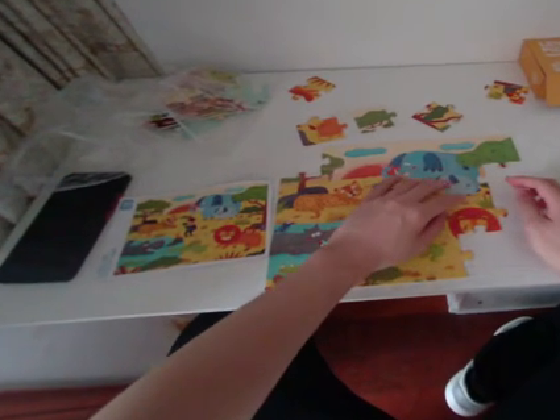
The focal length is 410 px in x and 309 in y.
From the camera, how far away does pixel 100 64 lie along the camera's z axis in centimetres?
68.0

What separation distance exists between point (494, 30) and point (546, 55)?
0.108 metres

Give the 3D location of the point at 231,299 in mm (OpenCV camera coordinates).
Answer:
(-39, 111, 499)

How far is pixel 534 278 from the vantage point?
0.418 metres

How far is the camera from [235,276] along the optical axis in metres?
0.512

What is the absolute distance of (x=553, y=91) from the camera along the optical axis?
472mm

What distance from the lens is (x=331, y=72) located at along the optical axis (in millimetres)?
643

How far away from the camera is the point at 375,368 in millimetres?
1125

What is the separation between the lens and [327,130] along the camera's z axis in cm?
58.2

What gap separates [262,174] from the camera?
57.0 centimetres

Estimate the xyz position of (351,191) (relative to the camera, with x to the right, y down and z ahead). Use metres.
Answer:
(0.085, -0.028, 0.523)

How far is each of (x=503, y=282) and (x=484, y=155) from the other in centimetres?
20.3

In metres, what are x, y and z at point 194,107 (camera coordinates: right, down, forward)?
(-0.124, -0.197, 0.634)

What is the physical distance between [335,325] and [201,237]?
69.9 cm

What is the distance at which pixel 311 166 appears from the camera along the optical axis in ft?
1.834

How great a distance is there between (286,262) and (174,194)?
188 mm

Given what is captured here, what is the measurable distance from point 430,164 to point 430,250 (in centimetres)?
14.5
